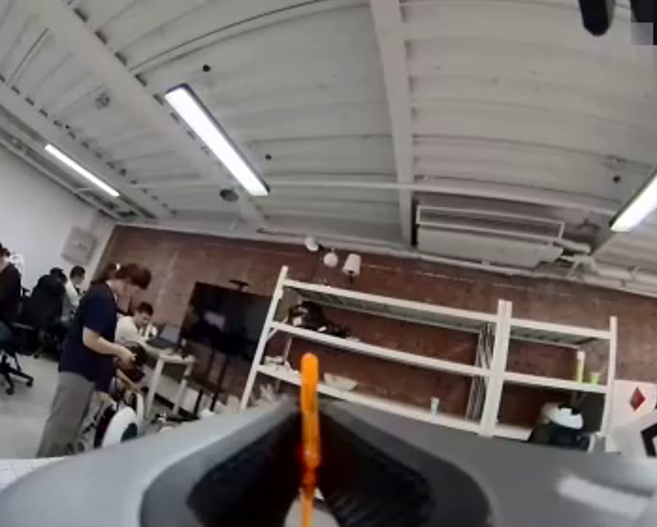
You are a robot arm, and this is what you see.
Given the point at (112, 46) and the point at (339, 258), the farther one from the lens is the point at (339, 258).
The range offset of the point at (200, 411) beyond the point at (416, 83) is 1.33 metres.
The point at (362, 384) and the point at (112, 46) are 3.79 metres apart.
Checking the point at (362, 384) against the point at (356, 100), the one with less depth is the point at (356, 100).
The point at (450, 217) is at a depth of 2.48 metres.
